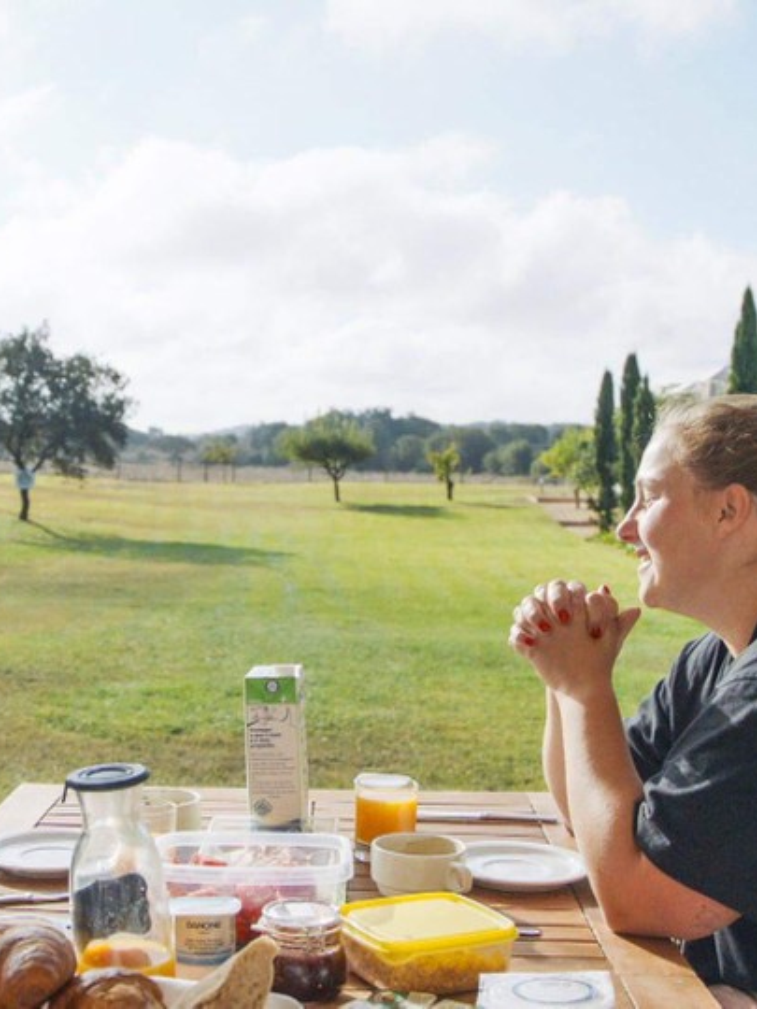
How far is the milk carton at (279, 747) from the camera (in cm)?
211.1
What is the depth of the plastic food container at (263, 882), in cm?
177.3
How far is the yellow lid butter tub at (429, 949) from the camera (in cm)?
154.0
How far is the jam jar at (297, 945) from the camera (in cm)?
150.9
